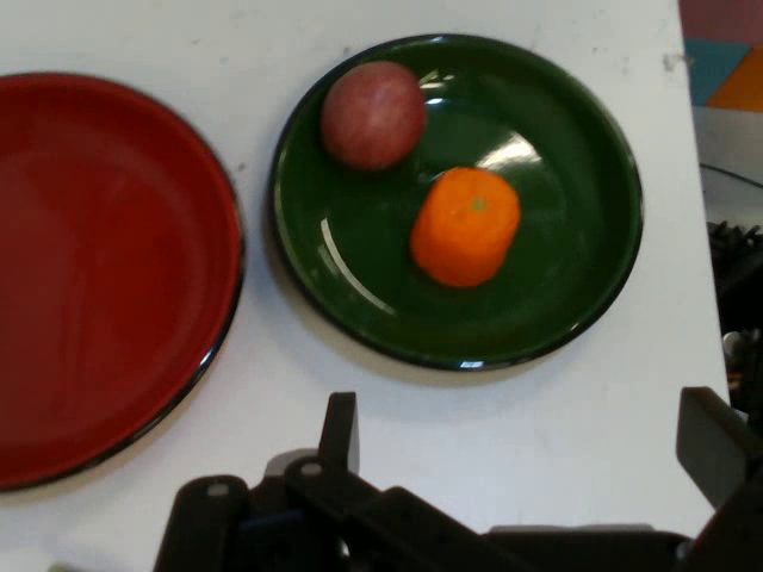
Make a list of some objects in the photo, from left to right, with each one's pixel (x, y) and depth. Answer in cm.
1. red plate: [122, 241]; 43.9 cm
2. green plate: [341, 232]; 45.0 cm
3. dark red round fruit: [373, 117]; 42.4 cm

